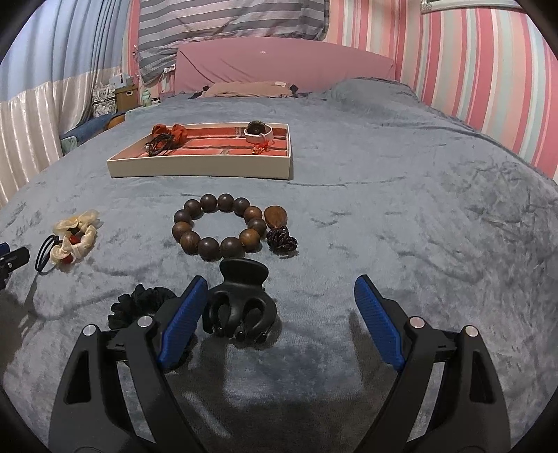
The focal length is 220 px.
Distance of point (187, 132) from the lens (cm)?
45.0cm

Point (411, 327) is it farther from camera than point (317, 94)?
No

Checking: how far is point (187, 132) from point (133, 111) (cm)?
167.4cm

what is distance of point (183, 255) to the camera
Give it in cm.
17.8cm

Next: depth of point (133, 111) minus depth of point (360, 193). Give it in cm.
114.1cm

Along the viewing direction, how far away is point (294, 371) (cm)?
11.2cm

